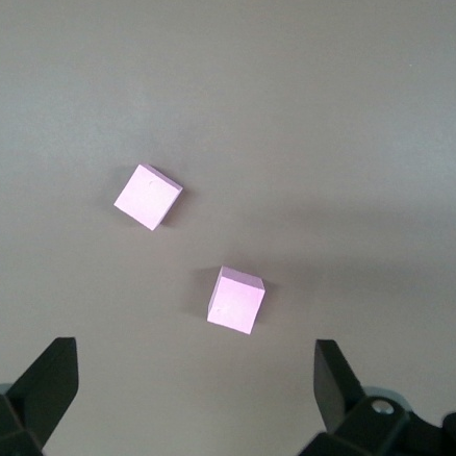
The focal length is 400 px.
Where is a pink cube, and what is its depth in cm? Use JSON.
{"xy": [149, 195], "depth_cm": 51.6}
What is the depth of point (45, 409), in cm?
12.5
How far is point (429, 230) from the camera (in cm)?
57.6
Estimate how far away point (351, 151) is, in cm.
56.6
